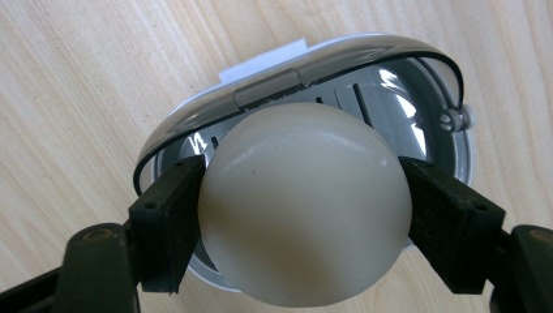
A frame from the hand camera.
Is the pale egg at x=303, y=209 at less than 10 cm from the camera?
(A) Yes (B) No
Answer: A
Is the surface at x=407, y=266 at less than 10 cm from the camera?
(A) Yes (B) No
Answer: B
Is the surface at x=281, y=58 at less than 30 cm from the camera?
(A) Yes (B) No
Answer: A
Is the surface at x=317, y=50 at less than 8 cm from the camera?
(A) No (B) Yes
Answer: A
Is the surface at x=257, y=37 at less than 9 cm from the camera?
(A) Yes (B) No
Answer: B
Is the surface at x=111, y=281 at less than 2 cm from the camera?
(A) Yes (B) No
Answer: B
